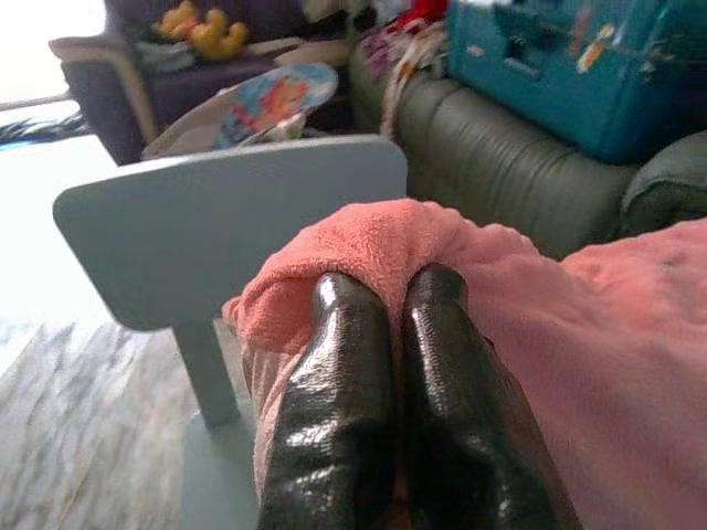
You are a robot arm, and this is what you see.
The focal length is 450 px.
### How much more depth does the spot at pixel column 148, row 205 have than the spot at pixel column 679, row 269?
0.260 metres.

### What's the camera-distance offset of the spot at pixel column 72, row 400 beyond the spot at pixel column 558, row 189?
0.172 metres.

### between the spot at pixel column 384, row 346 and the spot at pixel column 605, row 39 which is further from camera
The spot at pixel column 605, row 39.

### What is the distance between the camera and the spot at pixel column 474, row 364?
0.063 metres.

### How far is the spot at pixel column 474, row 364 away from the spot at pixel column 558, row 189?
0.846 metres.

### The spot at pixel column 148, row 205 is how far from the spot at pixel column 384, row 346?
0.429 metres.

